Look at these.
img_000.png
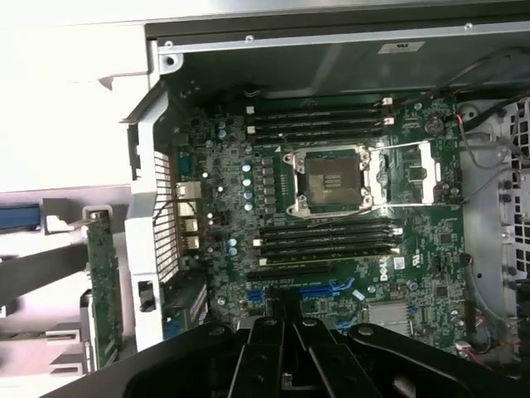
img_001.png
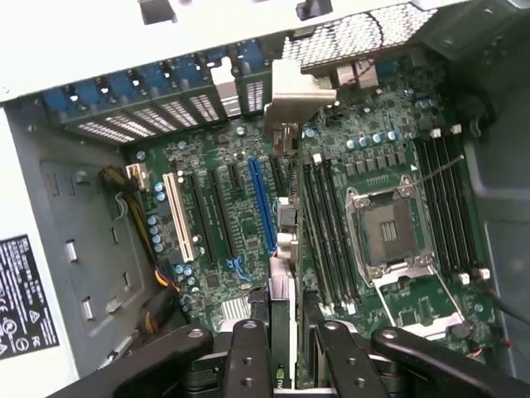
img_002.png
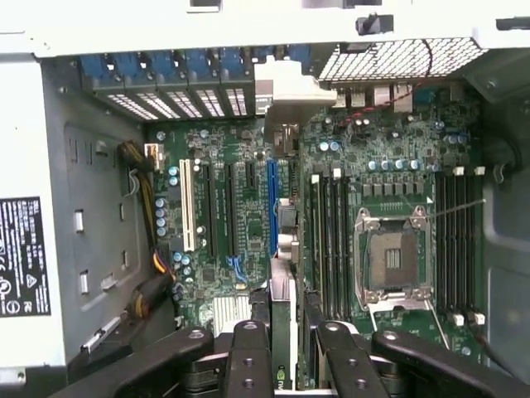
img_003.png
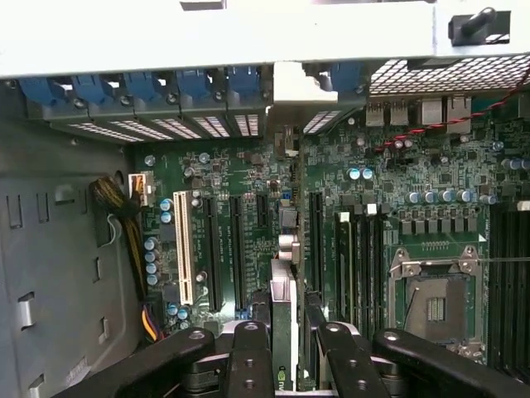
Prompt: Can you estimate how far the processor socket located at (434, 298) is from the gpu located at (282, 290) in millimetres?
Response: Around 180 millimeters

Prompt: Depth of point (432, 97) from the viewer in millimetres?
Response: Around 217 millimeters

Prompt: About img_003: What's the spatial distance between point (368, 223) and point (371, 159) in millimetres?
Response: Around 50 millimeters

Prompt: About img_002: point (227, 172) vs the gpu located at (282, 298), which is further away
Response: Point (227, 172)

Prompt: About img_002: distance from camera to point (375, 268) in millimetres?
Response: Around 319 millimeters

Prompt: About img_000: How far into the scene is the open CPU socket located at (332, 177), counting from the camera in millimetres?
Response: Around 349 millimeters

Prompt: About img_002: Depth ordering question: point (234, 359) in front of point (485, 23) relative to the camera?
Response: Yes

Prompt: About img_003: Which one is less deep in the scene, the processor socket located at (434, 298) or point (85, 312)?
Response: Point (85, 312)

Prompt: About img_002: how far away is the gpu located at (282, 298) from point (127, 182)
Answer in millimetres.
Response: Around 190 millimeters

